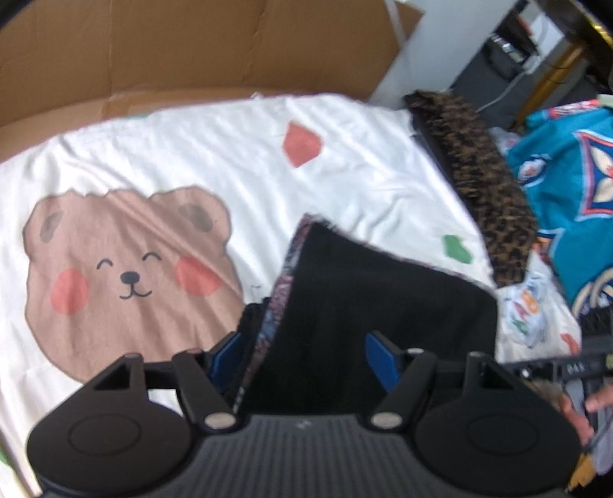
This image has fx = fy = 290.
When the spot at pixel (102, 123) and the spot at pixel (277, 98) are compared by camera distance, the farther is the spot at pixel (277, 98).
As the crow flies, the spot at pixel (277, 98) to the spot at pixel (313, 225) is 245 mm.
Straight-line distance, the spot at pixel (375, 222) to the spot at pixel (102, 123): 359 mm.
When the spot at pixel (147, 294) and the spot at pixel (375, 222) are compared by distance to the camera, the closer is the spot at pixel (147, 294).
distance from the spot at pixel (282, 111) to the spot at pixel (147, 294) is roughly 290 mm
